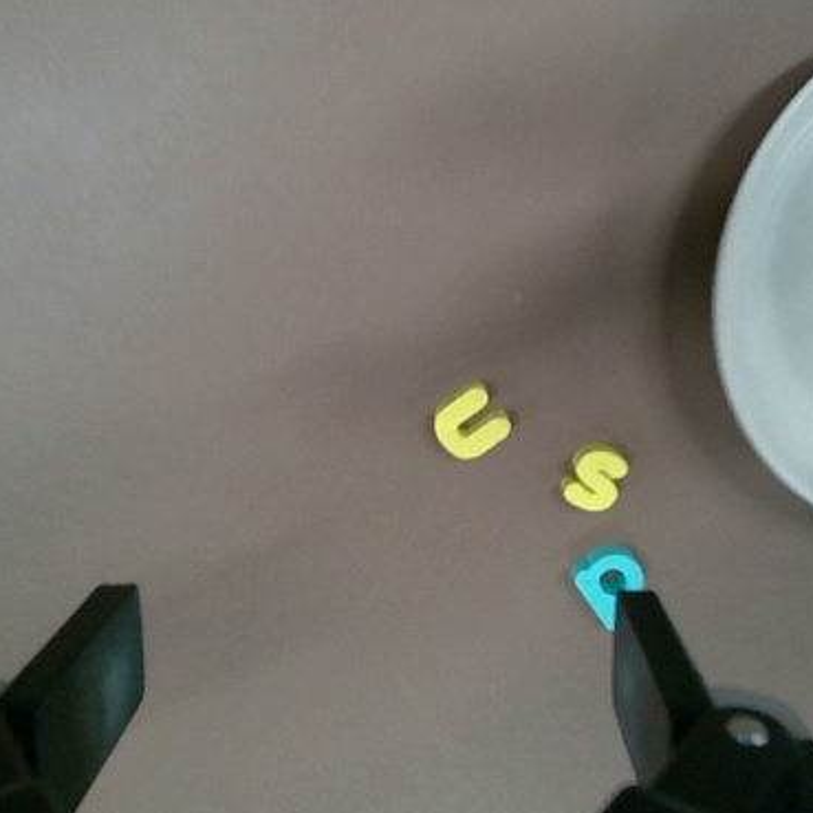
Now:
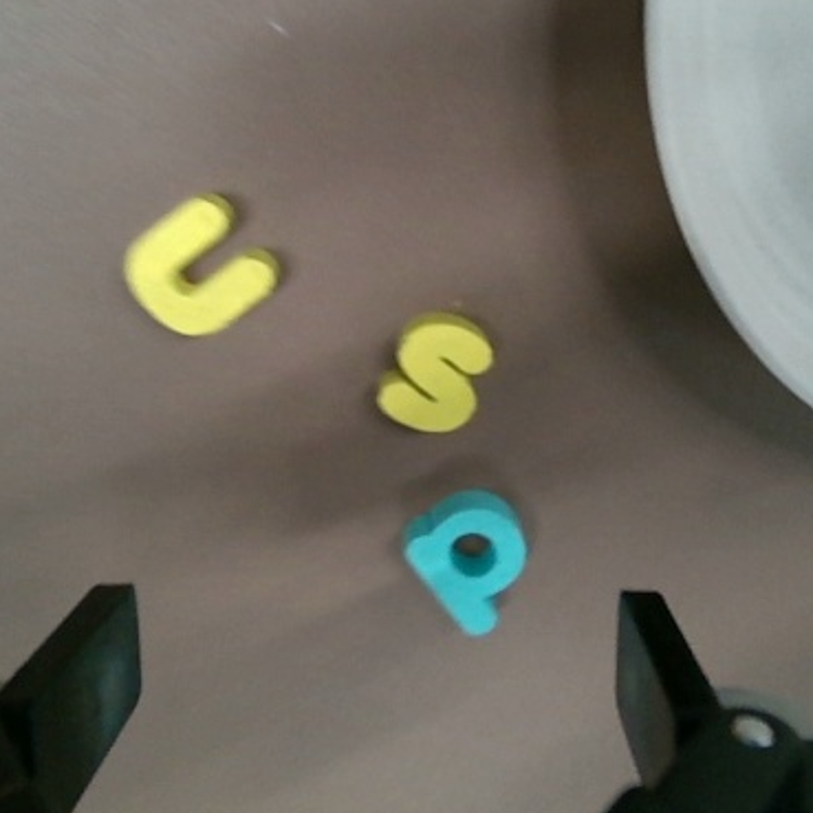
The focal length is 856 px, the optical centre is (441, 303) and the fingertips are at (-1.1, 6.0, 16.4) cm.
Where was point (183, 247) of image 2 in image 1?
[463, 412]
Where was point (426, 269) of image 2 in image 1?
[591, 419]
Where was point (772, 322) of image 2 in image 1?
[780, 451]
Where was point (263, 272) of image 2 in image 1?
[504, 423]
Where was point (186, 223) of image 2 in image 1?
[464, 399]
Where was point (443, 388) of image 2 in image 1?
[599, 486]
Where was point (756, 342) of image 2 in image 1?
[767, 458]
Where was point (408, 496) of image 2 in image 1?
[576, 547]
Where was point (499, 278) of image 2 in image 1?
[632, 424]
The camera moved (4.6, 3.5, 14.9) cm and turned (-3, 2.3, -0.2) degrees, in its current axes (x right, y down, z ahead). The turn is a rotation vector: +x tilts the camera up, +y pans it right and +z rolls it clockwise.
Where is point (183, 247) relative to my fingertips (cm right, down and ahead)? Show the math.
In image 1: (463, 412)
Lens distortion: small
Corrected for the turn = (463, 412) rotated by (3, -2.3, 0.2) degrees = (428, 367)
Disparity in x = 428 − 183 = 245 px
Pixels from centre = 428 − 441 = -13 px
Depth = (focal length × move right − pixels from centre × move ahead) ÷ disparity = (856 × 4.6 − (-13) × 14.9) ÷ 245 = (3937.6 − (-193.7)) ÷ 245 = 4131.3 ÷ 245 = 16.9 cm
Right of the camera = (x − centre x) × depth ÷ focal length = (183 − 441) × 16.9 ÷ 856 = -5.1 cm
Down from the camera = (y − centre y) × depth ÷ focal length = (247 − 303) × 16.9 ÷ 856 = -1.1 cm
From the fingertips = (right, down, depth) − fingertips = (-5.1, -1.1, 16.9) − (-1.1, 6.0, 16.4) = (-4.0, -7.1, 0.5) cm
Between the fingers? no
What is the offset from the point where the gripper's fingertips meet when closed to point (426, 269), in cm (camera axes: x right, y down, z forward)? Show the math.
In image 1: (591, 419)
Lens distortion: small
Corrected for the turn = (591, 419) rotated by (3, -2.3, 0.2) degrees = (555, 374)
Disparity in x = 555 − 426 = 129 px
Pixels from centre = 555 − 441 = 114 px
Depth = (focal length × move right − pixels from centre × move ahead) ÷ disparity = (856 × 4.6 − 114 × 14.9) ÷ 129 = (3937.6 − 1698.6) ÷ 129 = 2239 ÷ 129 = 17.4 cm
Right of the camera = (x − centre x) × depth ÷ focal length = (426 − 441) × 17.4 ÷ 856 = -0.3 cm
Down from the camera = (y − centre y) × depth ÷ focal length = (269 − 303) × 17.4 ÷ 856 = -0.7 cm
From the fingertips = (right, down, depth) − fingertips = (-0.3, -0.7, 17.4) − (-1.1, 6.0, 16.4) = (0.8, -6.7, 1.0) cm
Between the fingers? no
